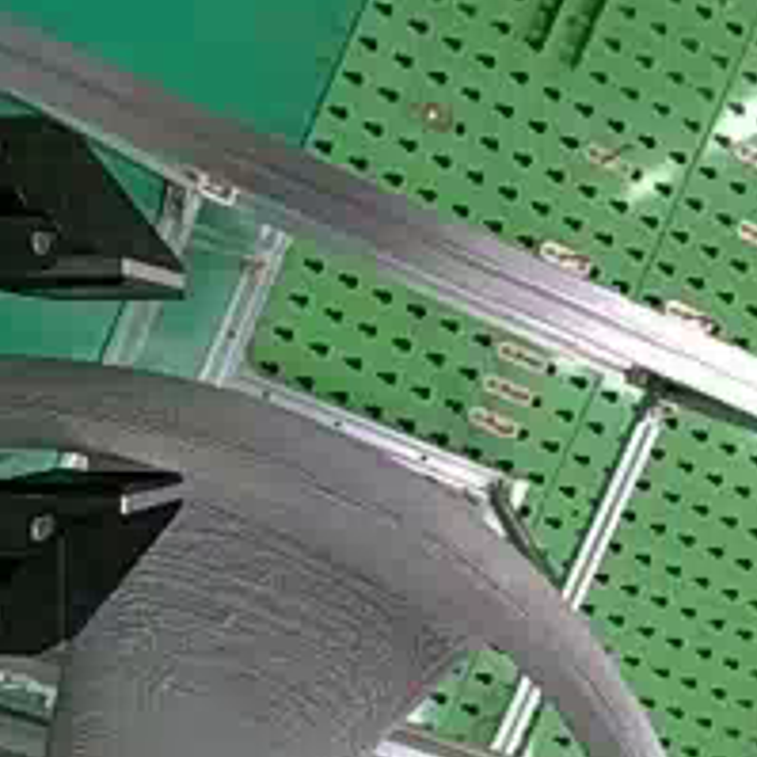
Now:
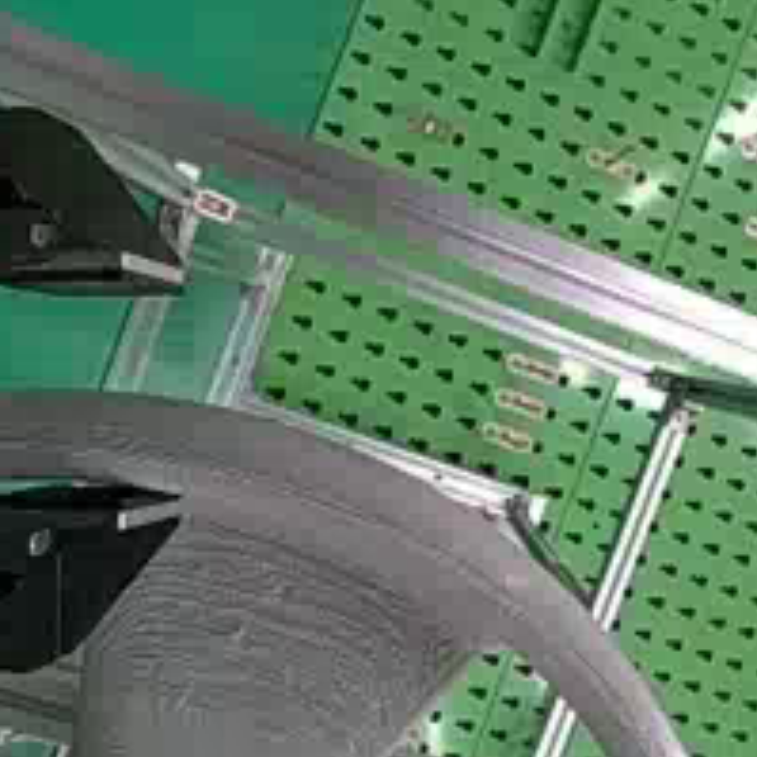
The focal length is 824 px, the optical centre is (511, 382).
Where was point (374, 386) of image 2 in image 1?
[366, 365]
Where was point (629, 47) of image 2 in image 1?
[632, 46]
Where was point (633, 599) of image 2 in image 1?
[607, 584]
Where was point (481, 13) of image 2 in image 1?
[488, 4]
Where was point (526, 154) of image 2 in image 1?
[526, 145]
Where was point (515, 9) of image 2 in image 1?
[522, 2]
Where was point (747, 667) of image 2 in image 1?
[715, 656]
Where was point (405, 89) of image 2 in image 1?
[410, 76]
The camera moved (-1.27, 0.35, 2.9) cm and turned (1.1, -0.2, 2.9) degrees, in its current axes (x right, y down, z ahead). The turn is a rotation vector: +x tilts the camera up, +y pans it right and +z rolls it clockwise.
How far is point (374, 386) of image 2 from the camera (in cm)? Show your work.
Match in image 1: (366, 365)
Lens distortion: small
With the camera's turn undone = (366, 365) rotated by (-1.1, 0.2, -2.9) degrees = (369, 388)
Disparity in x = 369 − 374 = -5 px, too small to triangulate
Estimated depth ≈ 109.5 cm
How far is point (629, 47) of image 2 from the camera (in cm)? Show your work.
Match in image 1: (632, 46)
Lens distortion: small
With the camera's turn undone = (632, 46) rotated by (-1.1, 0.2, -2.9) degrees = (617, 58)
Disparity in x = 617 − 629 = -12 px
Pixels from centre = 617 − 511 = 106 px
Depth = (focal length × move right − pixels from centre × move ahead) ÷ disparity = (824 × (-1.27) − 106 × 2.9) ÷ (-12) = (-1046.48 − 307.4) ÷ (-12) = -1353.88 ÷ (-12) = 112.8 cm
